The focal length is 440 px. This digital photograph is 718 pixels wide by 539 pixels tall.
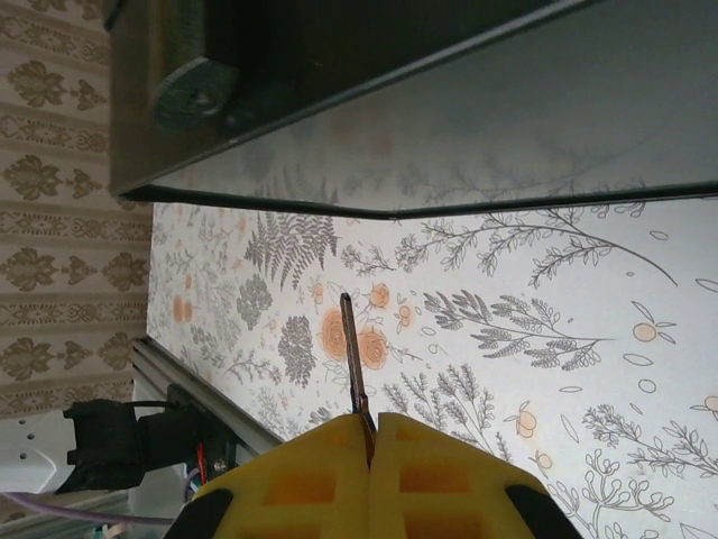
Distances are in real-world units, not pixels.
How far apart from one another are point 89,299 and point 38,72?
35.8 centimetres

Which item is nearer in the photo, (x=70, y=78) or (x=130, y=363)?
(x=70, y=78)

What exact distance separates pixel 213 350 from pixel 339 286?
251mm

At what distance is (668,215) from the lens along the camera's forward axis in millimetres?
182

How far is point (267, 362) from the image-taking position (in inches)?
16.76

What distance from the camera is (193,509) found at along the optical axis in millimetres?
59

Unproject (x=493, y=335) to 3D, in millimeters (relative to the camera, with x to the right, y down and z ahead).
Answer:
(72, 36, 242)

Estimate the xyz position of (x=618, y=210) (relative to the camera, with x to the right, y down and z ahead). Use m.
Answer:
(0.116, -0.026, 0.196)

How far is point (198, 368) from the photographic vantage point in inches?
21.99

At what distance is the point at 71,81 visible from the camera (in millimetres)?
685

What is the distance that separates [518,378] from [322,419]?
184 mm

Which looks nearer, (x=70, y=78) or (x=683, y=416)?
(x=683, y=416)

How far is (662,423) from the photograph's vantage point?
0.595ft

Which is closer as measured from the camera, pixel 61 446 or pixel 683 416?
pixel 683 416

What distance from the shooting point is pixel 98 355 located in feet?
2.46

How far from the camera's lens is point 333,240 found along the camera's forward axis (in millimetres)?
351

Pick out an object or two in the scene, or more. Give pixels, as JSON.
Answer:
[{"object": "key", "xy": [355, 361]}]

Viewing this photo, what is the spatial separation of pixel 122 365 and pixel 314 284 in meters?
0.58
